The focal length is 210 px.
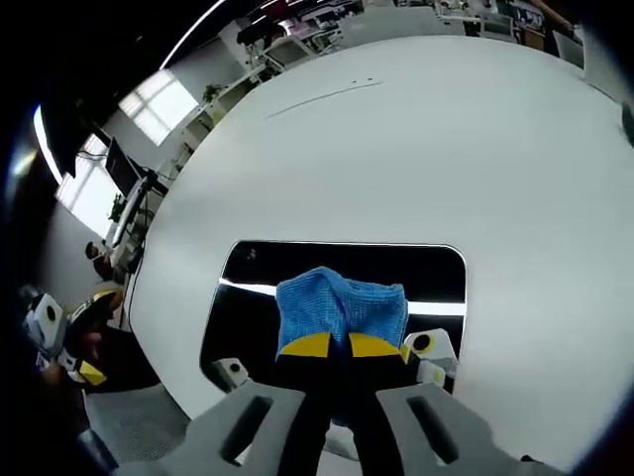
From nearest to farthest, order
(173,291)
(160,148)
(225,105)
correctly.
(173,291) → (225,105) → (160,148)

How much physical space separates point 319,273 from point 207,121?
5.043 meters

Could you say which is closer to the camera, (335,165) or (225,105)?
(335,165)

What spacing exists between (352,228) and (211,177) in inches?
14.38

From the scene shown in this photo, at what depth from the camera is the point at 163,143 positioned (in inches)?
124.76

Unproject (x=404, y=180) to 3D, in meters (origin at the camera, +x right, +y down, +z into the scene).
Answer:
(0.069, -0.054, 0.173)

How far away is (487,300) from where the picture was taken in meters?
0.102

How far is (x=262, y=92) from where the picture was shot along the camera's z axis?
661 millimetres

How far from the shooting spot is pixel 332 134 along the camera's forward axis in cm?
25.8

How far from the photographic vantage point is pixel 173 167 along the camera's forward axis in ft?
11.890

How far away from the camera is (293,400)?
0.175 feet

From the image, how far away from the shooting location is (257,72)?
2.496 meters

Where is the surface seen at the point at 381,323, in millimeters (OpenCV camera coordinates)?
(30, 46, 107)

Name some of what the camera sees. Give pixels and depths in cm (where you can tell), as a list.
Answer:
- dark rectangular mirror (248, 307)
- blue cleaning cloth (340, 305): 10.7 cm

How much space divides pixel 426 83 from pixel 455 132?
16.3 cm

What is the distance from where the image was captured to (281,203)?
0.227 m

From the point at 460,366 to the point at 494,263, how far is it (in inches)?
2.86

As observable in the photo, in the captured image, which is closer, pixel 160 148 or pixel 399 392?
pixel 399 392
